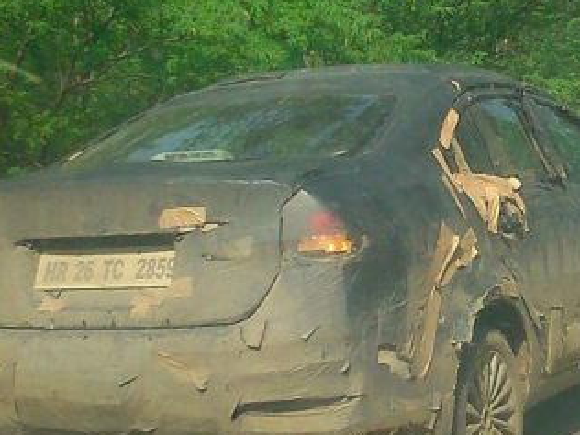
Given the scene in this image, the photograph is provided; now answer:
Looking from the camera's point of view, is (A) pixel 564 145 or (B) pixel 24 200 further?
(A) pixel 564 145

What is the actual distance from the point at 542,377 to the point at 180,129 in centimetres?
183

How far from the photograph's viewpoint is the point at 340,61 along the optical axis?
9.37 metres

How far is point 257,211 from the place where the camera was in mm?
4221

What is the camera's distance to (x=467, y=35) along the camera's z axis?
12.0m

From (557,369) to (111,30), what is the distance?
379cm

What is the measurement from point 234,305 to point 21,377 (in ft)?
2.57

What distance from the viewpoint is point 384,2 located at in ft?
34.5

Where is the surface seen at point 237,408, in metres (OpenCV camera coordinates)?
(-0.17, 0.62, 4.13)

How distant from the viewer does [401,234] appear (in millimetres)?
4359

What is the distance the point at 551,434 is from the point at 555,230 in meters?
1.18

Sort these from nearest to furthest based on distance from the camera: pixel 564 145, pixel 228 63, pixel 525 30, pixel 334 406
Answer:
pixel 334 406
pixel 564 145
pixel 228 63
pixel 525 30

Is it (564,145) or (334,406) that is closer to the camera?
(334,406)

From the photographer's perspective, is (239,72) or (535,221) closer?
(535,221)

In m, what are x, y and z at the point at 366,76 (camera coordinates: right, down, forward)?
(0.33, -0.61, 5.45)

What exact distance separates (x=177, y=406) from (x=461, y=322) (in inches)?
43.1

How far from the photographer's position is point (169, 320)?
4.23 metres

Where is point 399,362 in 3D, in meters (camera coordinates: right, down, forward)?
(0.37, 0.49, 4.28)

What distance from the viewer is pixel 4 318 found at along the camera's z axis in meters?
4.47

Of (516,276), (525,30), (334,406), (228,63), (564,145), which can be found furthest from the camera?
(525,30)

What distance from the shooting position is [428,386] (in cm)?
438

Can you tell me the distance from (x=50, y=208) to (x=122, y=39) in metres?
3.62

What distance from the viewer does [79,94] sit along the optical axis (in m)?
7.93
